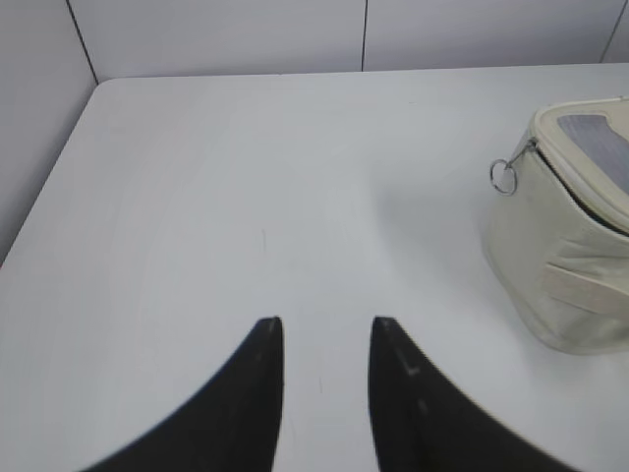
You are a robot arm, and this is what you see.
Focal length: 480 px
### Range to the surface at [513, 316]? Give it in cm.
40.9 cm

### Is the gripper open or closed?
The gripper is open.

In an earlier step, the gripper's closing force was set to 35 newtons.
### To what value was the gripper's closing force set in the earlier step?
The gripper's closing force was set to 35 newtons.

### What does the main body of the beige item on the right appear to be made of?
Fabric or a similar soft material

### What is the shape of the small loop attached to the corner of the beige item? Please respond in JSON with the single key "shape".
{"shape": "ring"}

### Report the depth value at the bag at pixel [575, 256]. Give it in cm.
32.8 cm

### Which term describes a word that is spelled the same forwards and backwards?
A palindrome

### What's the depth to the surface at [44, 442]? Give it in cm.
31.9 cm

